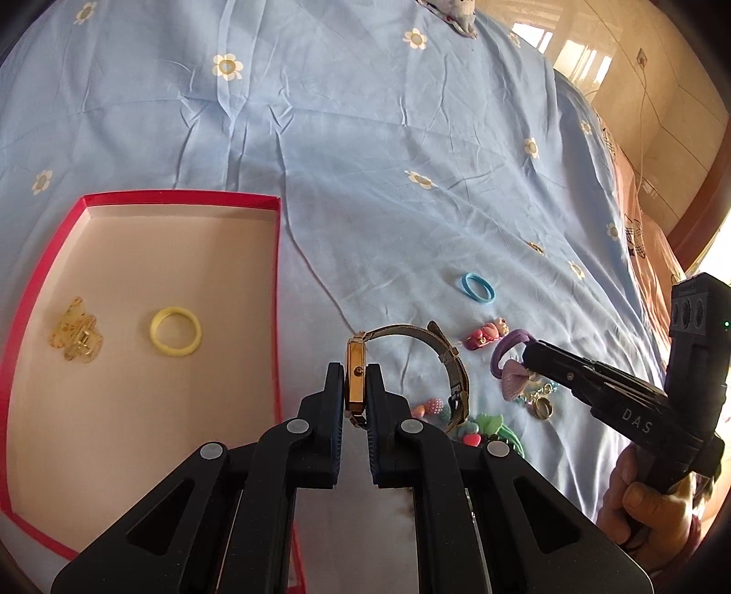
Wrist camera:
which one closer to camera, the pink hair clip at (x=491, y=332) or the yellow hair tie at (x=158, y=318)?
yellow hair tie
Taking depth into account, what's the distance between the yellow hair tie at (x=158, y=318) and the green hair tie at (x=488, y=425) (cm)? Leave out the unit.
24
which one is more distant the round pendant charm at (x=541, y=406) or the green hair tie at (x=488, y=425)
round pendant charm
